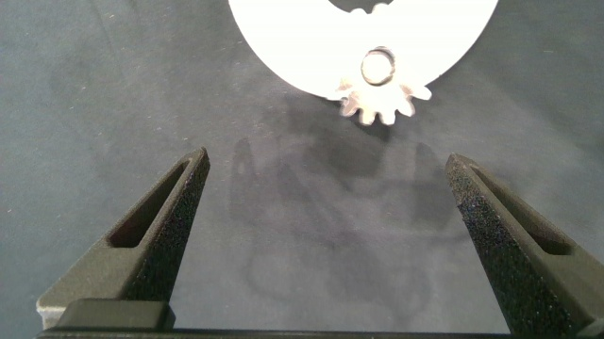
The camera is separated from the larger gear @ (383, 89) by 140 millimeters.
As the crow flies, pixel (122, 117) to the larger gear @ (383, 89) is 151 millimeters.
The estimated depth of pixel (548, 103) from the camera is 171 millimeters.
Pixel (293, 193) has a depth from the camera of 187 millimeters.
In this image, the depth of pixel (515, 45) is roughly 165 millimeters.
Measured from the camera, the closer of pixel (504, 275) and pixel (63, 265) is pixel (504, 275).
